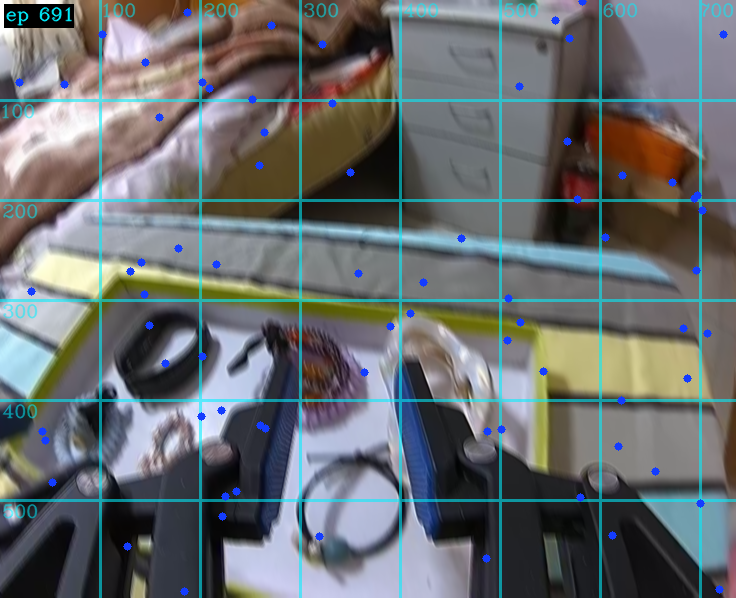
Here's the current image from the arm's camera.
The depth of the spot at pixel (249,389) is 23 cm.
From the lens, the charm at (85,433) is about 18 cm away.
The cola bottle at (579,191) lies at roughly 87 cm from the camera.
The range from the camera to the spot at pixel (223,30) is 100 cm.
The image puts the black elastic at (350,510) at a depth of 18 cm.
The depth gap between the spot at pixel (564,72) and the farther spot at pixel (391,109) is 24 cm.
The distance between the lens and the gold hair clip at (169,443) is 20 cm.
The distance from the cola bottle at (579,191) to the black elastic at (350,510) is 93 cm.
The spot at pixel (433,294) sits 27 cm from the camera.
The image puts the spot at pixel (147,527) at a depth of 6 cm.
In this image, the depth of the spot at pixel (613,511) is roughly 6 cm.
